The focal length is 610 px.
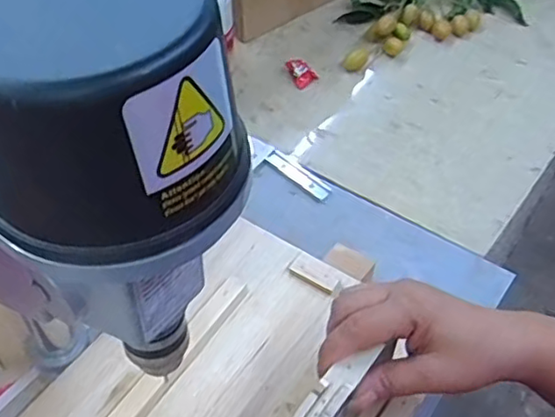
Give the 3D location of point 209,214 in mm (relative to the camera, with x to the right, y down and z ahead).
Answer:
(-22, 2, 193)

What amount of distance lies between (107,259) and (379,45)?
64.6 cm

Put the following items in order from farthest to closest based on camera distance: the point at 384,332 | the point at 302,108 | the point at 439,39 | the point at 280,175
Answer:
the point at 439,39
the point at 302,108
the point at 280,175
the point at 384,332

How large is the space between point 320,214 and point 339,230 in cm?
2.8

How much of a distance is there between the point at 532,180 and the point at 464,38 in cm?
24.5

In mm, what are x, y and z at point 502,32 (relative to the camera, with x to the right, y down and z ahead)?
(281, -222, 798)

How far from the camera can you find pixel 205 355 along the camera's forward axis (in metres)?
0.451

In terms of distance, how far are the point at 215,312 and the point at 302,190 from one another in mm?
188

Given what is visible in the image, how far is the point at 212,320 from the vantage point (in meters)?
0.467

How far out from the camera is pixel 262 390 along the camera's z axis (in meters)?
0.435

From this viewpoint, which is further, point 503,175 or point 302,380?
point 503,175

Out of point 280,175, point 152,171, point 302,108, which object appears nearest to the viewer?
point 152,171

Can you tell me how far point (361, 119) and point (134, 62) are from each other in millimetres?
553

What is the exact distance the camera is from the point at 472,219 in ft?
1.963

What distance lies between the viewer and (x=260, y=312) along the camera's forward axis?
47.4cm

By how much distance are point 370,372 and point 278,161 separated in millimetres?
316

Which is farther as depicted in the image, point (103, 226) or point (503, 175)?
point (503, 175)

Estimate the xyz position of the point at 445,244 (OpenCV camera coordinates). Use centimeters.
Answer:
(15.3, 3.3, 57.6)

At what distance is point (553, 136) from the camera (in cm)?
67.9

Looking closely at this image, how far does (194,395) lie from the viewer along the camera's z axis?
431 millimetres

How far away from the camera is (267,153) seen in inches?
25.51

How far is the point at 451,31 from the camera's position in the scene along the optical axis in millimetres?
796

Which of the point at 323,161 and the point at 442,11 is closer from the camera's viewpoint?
the point at 323,161
